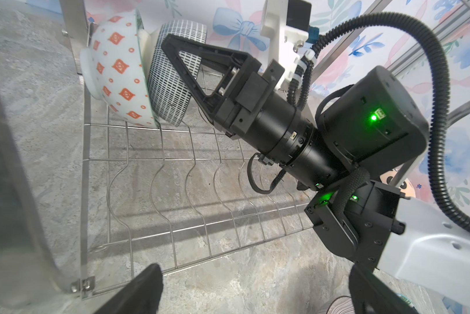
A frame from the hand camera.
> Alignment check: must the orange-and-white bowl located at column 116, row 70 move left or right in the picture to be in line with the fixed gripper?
right
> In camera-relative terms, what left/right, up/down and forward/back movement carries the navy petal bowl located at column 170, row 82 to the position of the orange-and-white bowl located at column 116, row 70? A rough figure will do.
37 millimeters to the left / 1 millimeter up / 25 millimeters back
